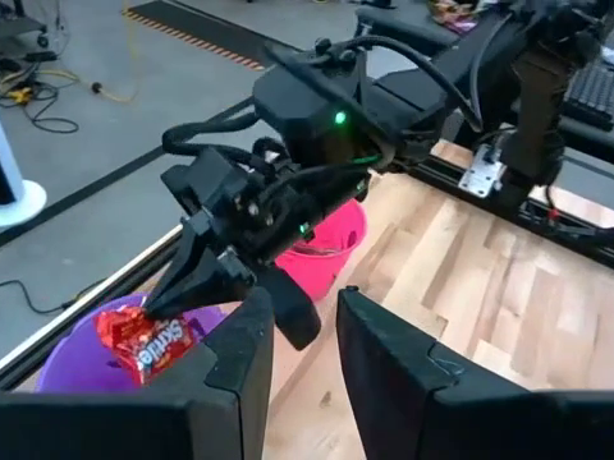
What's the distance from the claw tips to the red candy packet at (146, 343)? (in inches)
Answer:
About 9.6 inches.
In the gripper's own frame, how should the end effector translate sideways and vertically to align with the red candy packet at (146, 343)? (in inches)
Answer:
4.1 inches left and 5.3 inches down.
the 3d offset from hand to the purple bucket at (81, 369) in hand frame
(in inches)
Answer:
7.1 inches left, 7.4 inches down and 8.3 inches forward.
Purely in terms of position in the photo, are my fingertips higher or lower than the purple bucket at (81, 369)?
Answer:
Higher.
